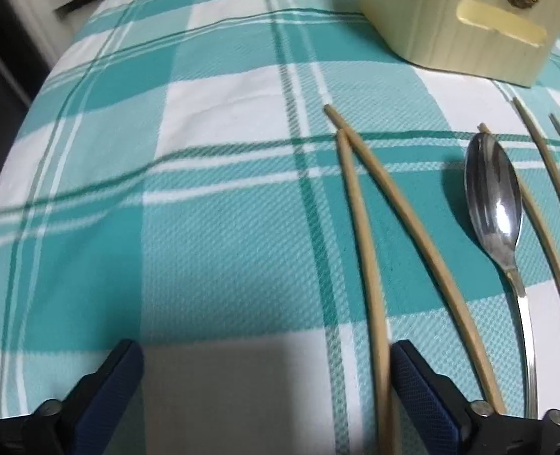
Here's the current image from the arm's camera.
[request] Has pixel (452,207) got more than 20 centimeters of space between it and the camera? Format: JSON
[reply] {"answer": false}
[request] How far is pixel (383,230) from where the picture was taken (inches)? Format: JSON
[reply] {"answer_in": 5.2}
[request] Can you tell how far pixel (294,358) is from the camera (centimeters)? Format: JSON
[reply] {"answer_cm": 11.0}
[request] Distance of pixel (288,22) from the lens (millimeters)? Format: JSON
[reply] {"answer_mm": 223}
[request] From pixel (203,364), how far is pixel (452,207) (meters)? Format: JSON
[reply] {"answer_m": 0.136}
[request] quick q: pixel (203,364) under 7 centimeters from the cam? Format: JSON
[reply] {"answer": false}
